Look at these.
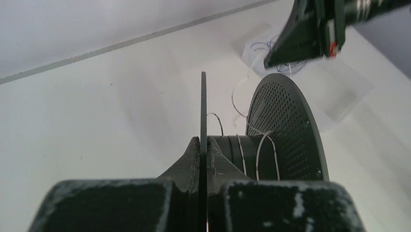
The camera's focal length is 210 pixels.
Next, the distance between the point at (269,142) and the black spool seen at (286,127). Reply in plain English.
About 3 cm apart.

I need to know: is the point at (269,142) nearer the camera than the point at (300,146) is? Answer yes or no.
No.

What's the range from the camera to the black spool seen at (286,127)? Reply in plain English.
It's roughly 16 cm from the lens.

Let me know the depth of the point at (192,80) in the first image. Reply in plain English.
The camera is 53 cm from the point at (192,80) in the first image.

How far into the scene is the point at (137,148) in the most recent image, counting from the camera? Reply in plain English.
Roughly 44 cm.

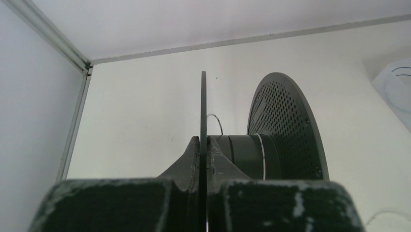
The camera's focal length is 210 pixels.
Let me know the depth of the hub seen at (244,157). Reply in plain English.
I'd estimate 17 cm.

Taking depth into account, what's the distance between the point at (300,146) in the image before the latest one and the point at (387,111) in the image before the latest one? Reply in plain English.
About 58 cm apart.

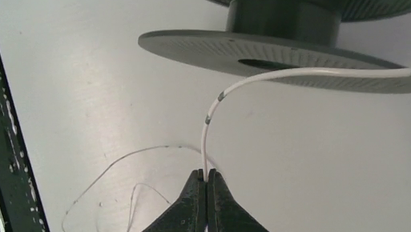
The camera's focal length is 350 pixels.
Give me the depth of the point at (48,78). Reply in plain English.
Roughly 39 cm from the viewpoint.

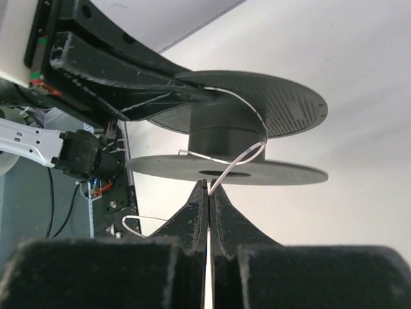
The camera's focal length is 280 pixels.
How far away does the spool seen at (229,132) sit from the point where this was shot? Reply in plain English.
25 cm from the camera.

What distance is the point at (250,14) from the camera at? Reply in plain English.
The depth is 60 cm.

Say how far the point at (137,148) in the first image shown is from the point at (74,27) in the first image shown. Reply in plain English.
Just about 32 cm.

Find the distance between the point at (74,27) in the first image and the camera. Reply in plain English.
It's roughly 49 cm from the lens.

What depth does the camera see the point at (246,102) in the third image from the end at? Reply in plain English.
It's 48 cm away.

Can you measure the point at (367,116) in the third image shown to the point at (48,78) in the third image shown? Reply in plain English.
Somewhere around 34 cm.

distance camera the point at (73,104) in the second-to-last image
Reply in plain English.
The depth is 39 cm.

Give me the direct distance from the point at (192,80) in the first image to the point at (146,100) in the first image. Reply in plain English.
Around 12 cm.

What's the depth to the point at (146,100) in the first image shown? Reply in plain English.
Estimated at 50 cm.

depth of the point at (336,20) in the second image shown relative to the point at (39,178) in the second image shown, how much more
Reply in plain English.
The point at (336,20) in the second image shown is farther by 7 cm.

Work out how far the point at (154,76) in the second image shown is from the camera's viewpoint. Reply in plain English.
Roughly 55 cm.

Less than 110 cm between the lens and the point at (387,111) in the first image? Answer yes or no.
Yes.

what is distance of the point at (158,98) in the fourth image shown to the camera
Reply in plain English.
Looks like 23 cm.

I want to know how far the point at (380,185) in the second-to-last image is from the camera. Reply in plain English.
It's roughly 34 cm from the lens.

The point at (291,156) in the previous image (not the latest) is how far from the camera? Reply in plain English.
Its depth is about 36 cm.

